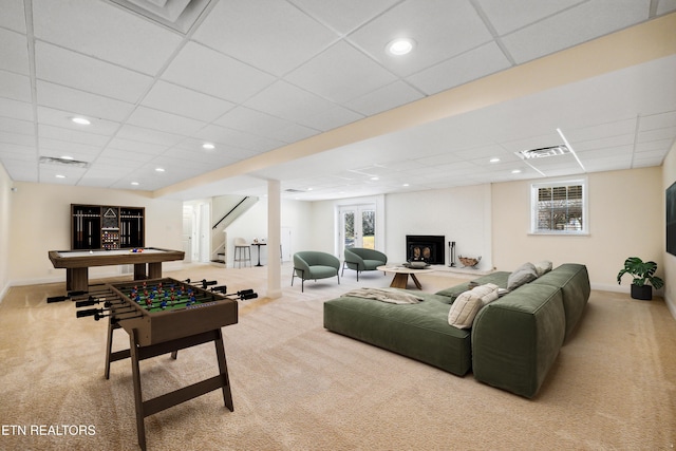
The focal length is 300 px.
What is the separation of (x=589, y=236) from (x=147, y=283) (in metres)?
7.71

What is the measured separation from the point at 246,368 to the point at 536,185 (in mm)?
7085

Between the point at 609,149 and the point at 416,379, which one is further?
the point at 609,149

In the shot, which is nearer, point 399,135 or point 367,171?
point 399,135

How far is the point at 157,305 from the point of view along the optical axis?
2.26 m

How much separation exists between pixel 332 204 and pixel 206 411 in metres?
9.39

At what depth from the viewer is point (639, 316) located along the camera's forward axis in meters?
4.27

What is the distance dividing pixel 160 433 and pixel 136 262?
466 centimetres

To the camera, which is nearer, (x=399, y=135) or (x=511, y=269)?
(x=399, y=135)

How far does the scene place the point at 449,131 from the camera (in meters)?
3.12

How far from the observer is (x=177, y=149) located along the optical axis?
4.38m

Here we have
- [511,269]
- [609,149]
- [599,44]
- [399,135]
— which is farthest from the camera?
[511,269]

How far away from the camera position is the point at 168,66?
2.22 meters

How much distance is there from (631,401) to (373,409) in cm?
188

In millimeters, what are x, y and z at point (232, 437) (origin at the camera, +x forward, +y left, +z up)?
(1854, 639, -1291)

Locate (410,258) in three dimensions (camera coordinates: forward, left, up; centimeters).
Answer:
(898, -213, -96)

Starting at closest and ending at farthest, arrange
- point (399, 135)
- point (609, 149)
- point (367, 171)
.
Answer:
point (399, 135) → point (609, 149) → point (367, 171)

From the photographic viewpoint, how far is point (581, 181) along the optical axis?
6.34 metres

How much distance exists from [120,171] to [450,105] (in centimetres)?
612

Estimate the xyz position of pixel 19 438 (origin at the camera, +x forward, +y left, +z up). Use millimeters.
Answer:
(1855, 1938, -1298)

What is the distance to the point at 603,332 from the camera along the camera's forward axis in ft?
12.1

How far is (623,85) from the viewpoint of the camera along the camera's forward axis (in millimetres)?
2188

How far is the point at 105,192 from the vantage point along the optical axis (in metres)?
8.18
